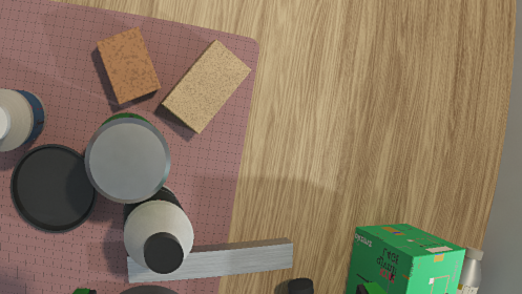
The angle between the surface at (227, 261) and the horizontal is 0°.
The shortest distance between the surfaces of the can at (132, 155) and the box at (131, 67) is 1 centimetre.
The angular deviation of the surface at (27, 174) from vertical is 90°.
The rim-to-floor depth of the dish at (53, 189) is 1 centimetre.
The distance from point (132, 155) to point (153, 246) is 7 centimetres.
